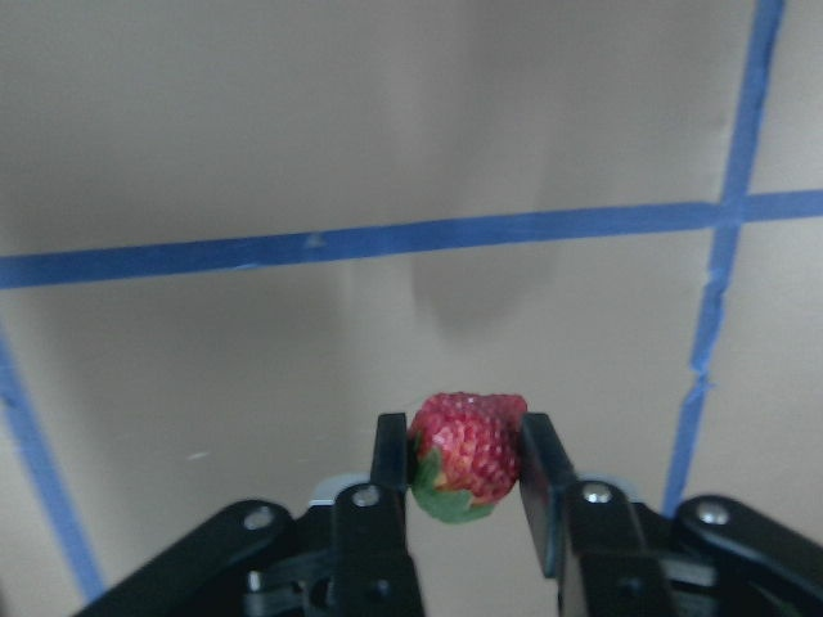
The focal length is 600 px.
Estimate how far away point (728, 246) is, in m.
0.207
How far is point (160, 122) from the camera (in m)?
0.160
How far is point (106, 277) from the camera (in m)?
0.176
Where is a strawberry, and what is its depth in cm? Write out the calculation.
Pixel: (464, 433)
Edges: (463, 520), (469, 393)
Span in pixels = √((469 - 463)² + (520 - 393)²) = 127 px
True span ≈ 3.1 cm
Distance = focal length · true span / span in pixels = 600 · 3.1 / 127 = 14.6 cm
